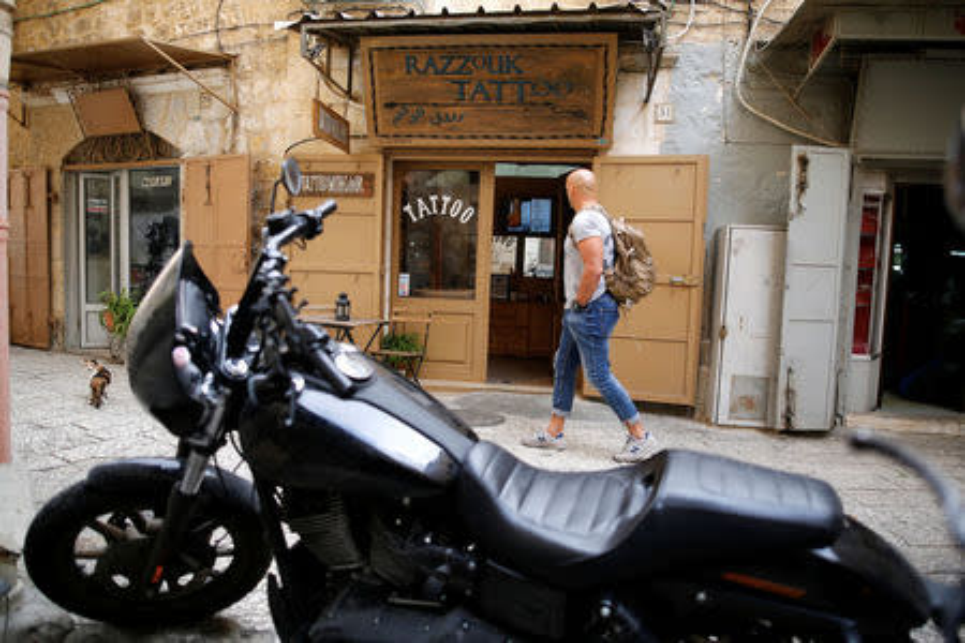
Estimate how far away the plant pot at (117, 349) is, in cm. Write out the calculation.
Endpoints: (117, 334), (117, 364)
True span ≈ 34.4 cm
Apparent span = 364 − 334 = 30 px
Focal length ≈ 660 px
Distance from the camera = focal length × true span / apparent span = 660 × 34.4 / 30 = 756.8 cm
